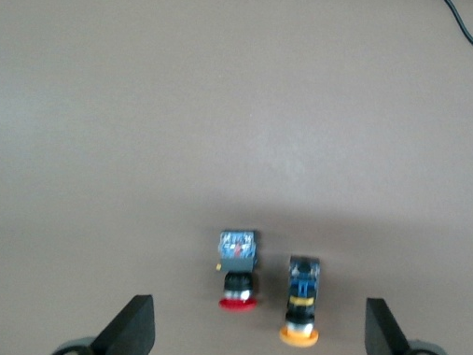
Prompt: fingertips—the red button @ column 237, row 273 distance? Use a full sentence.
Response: Measured from the fingertips, the red button @ column 237, row 273 is 200 mm away.

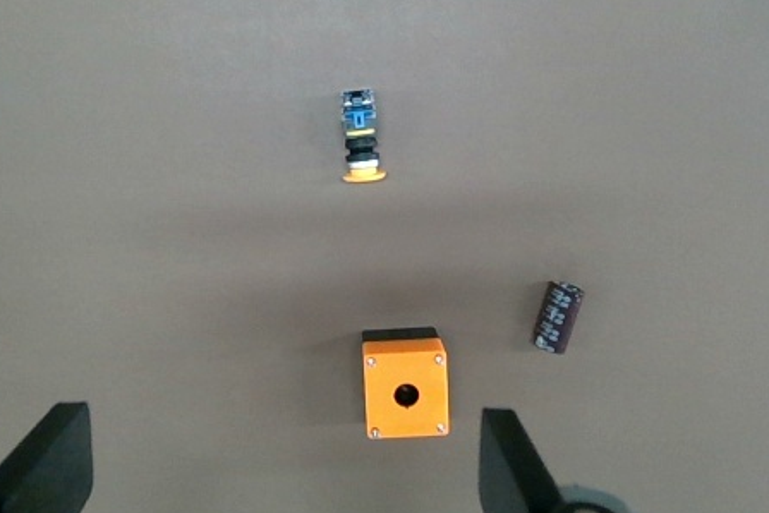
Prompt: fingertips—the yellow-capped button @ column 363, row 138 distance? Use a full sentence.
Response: Measured from the fingertips, the yellow-capped button @ column 363, row 138 is 428 mm away.

